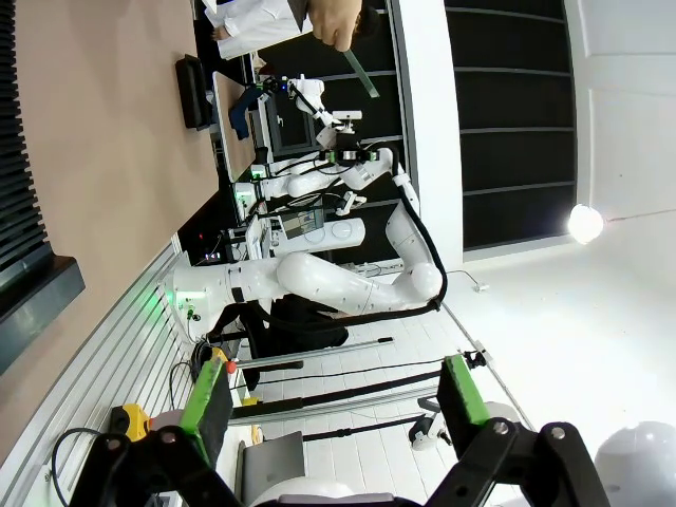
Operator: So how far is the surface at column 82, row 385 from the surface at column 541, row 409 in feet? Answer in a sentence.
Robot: The surface at column 541, row 409 lies at a distance from the surface at column 82, row 385 of about 11.3 ft.
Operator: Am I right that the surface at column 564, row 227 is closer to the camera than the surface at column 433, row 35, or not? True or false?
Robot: false
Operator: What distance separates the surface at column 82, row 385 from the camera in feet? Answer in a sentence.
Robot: From the lens, the surface at column 82, row 385 is about 1.6 ft away.
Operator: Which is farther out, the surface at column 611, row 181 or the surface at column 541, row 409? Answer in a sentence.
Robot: In terms of distance to the camera, between the surface at column 611, row 181 and the surface at column 541, row 409 the larger belongs to the surface at column 611, row 181.
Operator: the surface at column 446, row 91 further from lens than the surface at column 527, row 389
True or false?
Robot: true
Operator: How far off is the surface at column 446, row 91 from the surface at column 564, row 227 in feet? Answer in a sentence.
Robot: As the crow flies, the surface at column 564, row 227 to the surface at column 446, row 91 is 10.6 ft.
